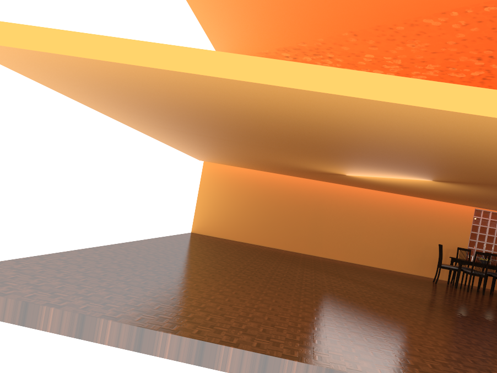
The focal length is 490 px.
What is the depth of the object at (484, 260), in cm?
990.5
